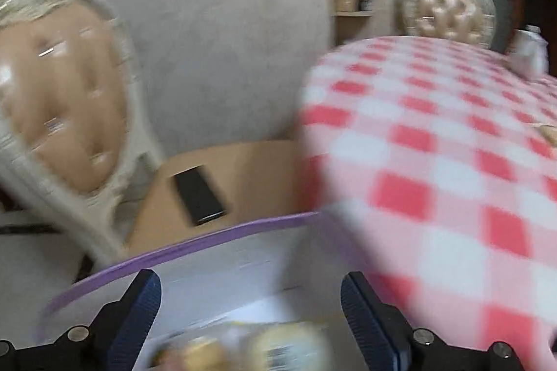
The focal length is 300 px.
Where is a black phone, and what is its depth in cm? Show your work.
Pixel: (199, 195)
Edges: (181, 204), (211, 188)
Size in pixels = sqrt((211 - 181)**2 + (204 - 188)**2) = 34 px
Real size ~ 6.9 cm
Distance from the camera = focal length * real size / size in pixels = 300 * 6.9 / 34 = 60.9 cm
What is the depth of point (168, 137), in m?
1.21
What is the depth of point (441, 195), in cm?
23.2
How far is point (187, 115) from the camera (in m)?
1.14
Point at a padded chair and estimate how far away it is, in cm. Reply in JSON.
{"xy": [60, 112], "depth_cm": 39.7}
